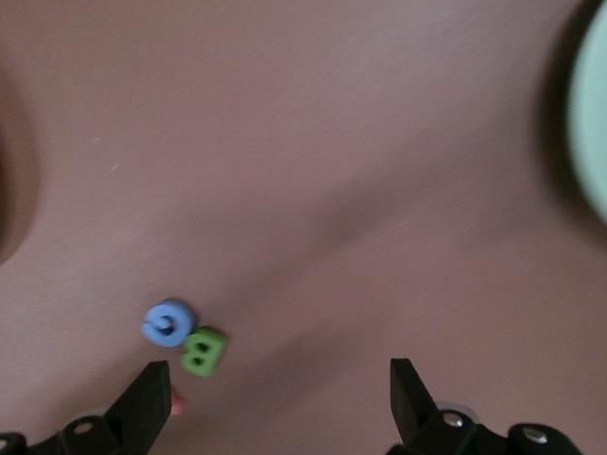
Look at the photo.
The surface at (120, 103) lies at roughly twenty-four centimetres from the camera.
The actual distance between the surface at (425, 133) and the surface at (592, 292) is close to sixteen centimetres.
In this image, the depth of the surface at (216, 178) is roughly twenty-five centimetres.
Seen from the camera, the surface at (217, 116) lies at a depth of twenty-four centimetres.
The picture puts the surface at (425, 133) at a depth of twenty-four centimetres.
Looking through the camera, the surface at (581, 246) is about twenty-five centimetres away.
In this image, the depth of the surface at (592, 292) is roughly twenty-five centimetres.
